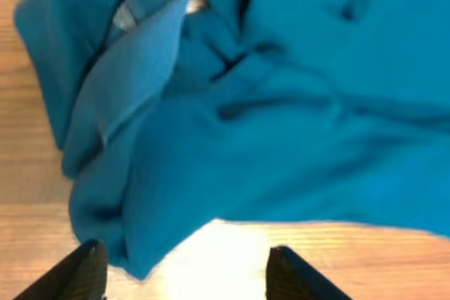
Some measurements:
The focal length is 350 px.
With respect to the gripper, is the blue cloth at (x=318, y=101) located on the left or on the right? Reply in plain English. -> The blue cloth at (x=318, y=101)? right.
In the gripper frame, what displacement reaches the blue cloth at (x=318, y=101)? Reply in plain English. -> You'd move 0.103 meters to the right, 0.026 meters down and 0.190 meters forward.
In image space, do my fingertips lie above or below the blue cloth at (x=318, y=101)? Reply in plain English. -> The fingertips appear below the blue cloth at (x=318, y=101) in the shot.
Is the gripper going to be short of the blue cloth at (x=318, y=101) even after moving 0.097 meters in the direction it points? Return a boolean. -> True
